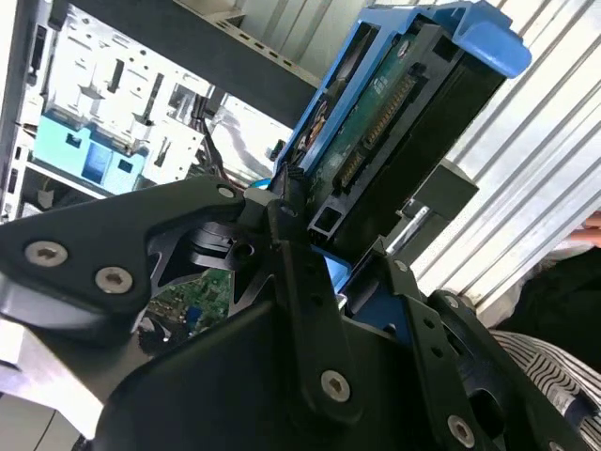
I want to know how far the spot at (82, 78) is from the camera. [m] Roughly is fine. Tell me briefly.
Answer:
Close to 0.28 metres.
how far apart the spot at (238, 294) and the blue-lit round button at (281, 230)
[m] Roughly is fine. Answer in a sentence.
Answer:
No blue-lit round button in view, so I can't say.
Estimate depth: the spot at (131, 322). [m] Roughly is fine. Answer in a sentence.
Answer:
It's about 0.07 metres away.
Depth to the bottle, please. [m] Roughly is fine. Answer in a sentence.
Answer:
This photo doesn't show any bottle.
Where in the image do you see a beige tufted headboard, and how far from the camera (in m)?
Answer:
I can't tell, because I don't see any beige tufted headboard.
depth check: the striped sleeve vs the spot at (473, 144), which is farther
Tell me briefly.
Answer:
The striped sleeve.
